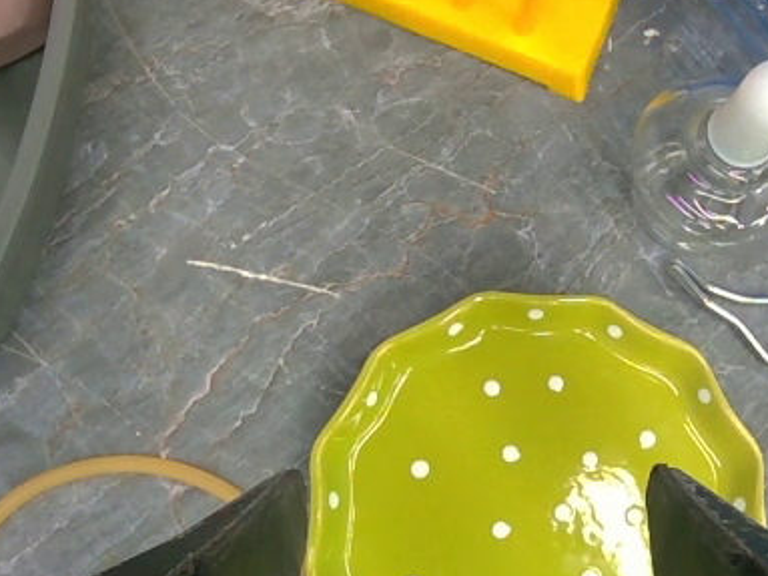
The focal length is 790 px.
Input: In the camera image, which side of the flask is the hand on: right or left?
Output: left
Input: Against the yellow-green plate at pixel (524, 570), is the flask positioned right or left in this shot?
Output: right
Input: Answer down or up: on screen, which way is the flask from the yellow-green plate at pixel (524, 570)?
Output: up
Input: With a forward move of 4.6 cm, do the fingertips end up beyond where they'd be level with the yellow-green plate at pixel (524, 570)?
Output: no
